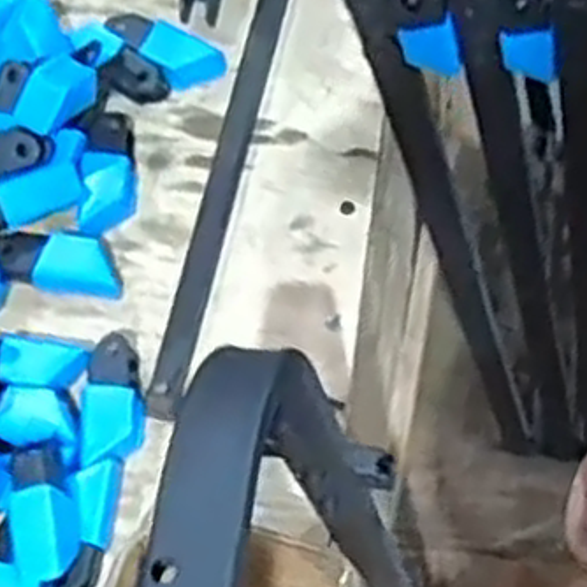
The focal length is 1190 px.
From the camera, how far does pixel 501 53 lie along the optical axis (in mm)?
745

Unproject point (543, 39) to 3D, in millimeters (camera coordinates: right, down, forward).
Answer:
(152, -154, 721)

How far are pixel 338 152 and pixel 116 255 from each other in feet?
0.55

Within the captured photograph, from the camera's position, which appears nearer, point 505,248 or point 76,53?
point 76,53

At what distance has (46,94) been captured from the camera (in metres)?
0.79

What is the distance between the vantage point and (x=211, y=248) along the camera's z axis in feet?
2.50

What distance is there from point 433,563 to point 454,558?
26 mm

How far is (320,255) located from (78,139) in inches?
7.11

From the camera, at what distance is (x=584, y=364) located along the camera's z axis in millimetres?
1143

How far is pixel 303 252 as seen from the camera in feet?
2.59

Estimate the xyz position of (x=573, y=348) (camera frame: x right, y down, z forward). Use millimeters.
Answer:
(266, 52, 1112)

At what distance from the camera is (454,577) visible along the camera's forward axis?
139.8 centimetres

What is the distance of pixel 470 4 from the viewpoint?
2.347 feet

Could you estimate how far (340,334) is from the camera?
757mm

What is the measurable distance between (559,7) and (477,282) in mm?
399

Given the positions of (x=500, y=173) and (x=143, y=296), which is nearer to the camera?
(x=143, y=296)

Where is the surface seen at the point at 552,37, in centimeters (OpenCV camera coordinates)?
(15.7, -15.5, 71.9)

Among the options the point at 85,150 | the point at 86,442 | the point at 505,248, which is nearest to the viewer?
the point at 86,442

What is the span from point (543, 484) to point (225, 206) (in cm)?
79.7

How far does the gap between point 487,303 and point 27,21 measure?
0.48 m

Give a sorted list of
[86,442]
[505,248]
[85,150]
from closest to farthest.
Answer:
[86,442]
[85,150]
[505,248]

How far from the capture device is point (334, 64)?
864 mm
